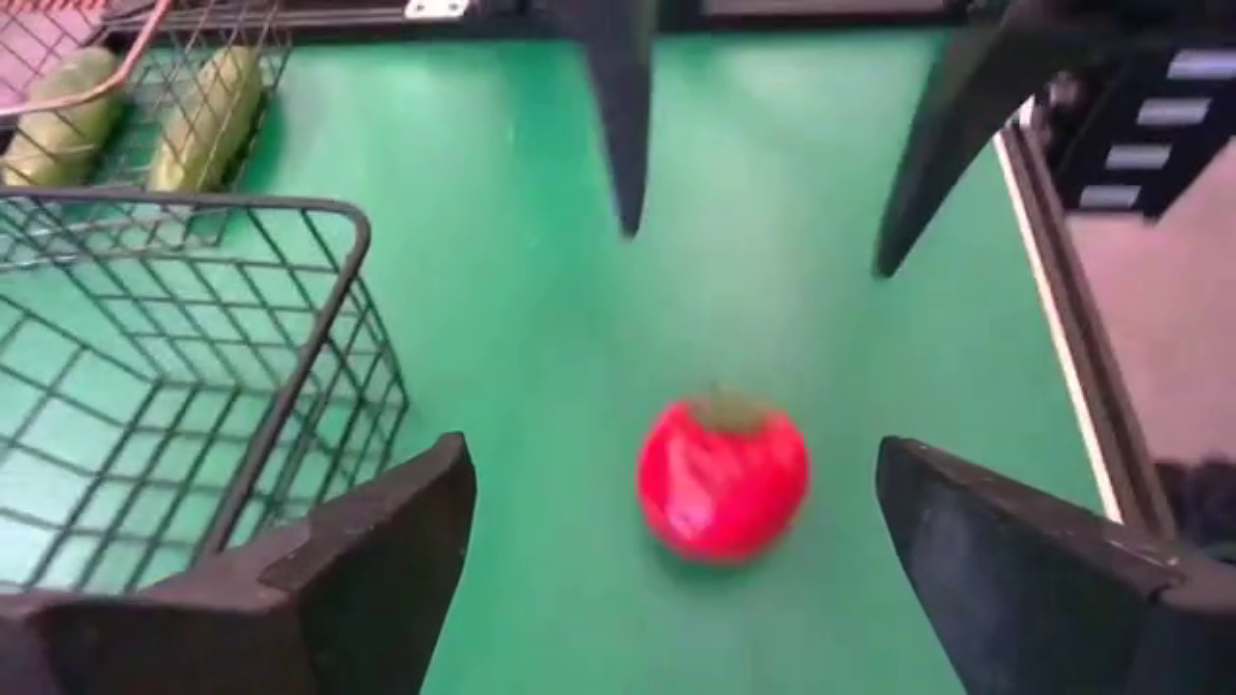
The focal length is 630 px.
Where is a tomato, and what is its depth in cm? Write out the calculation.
Pixel: (725, 475)
Edge pixels: (640, 453), (801, 506)
Size in pixels = √((801 - 640)² + (506 - 453)²) = 169 px
Real size ≈ 6.4 cm
Depth = focal length × real size / size in pixels = 630 × 6.4 / 169 = 23.9 cm
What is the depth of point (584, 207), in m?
0.391
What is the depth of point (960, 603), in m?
0.085
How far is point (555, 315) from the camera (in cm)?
34.6
